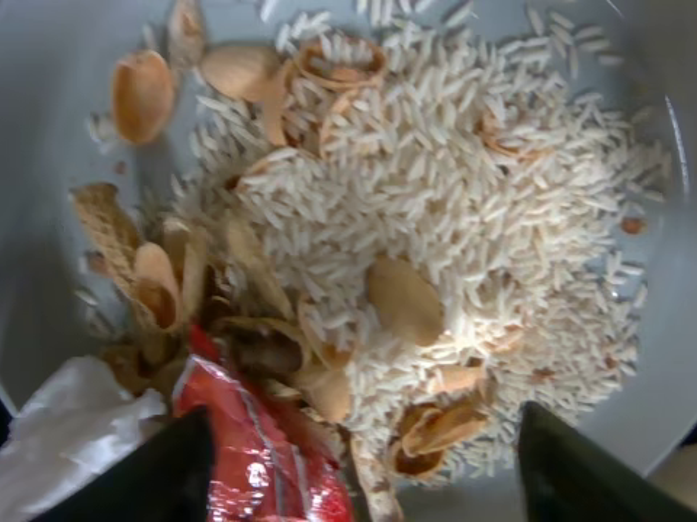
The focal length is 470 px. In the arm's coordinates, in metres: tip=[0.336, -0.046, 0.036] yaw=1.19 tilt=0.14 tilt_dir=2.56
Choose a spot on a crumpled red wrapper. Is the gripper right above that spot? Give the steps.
Crumpled red wrapper: pixel (269, 464)
Where the gripper would land: (363, 380)
Offset right in the image ≈ -0.019 m
Offset up in the image ≈ -0.008 m
Image right, in the arm's axes = (cos(yaw), sin(yaw)) = (cos(1.19), sin(1.19)) = (0.372, 0.928)
Image up, in the arm's axes = (-sin(yaw), cos(yaw)) = (-0.928, 0.372)
Move = offset right * image right + offset up * image up = -0.019 * (0.372, 0.928) + (-0.008) * (-0.928, 0.372) = (0.000, -0.021) m
Goal = tip + move = (0.336, -0.046) + (0.000, -0.021) = (0.336, -0.067) m
Length of the move = sqrt(0.000^2 + (-0.021)^2) = 0.021 m
Lined up (within 0.02 m)? 0.021 >= 0.02, so no
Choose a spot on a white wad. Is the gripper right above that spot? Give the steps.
White wad: pixel (66, 437)
Where the gripper would land: (363, 380)
Offset right in the image ≈ -0.064 m
Offset up in the image ≈ -0.006 m
Image right, in the arm's axes = (cos(yaw), sin(yaw)) = (cos(1.19), sin(1.19)) = (0.372, 0.928)
Image up, in the arm's axes = (-sin(yaw), cos(yaw)) = (-0.928, 0.372)
Move = offset right * image right + offset up * image up = -0.064 * (0.372, 0.928) + (-0.006) * (-0.928, 0.372) = (-0.018, -0.062) m
Goal = tip + move = (0.336, -0.046) + (-0.018, -0.062) = (0.318, -0.108) m
Length of the move = sqrt((-0.018)^2 + (-0.062)^2) = 0.065 m
Lined up (within 0.02 m)? 0.065 >= 0.02, so no
